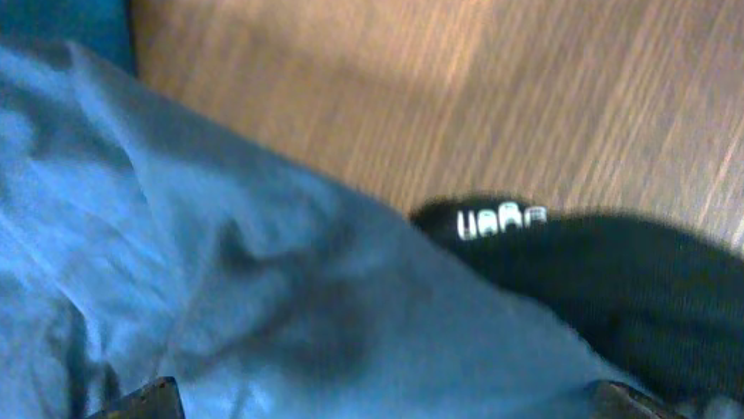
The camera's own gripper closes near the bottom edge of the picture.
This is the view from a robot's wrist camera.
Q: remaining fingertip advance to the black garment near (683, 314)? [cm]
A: Around 4 centimetres forward.
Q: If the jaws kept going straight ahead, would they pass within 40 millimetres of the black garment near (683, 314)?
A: No
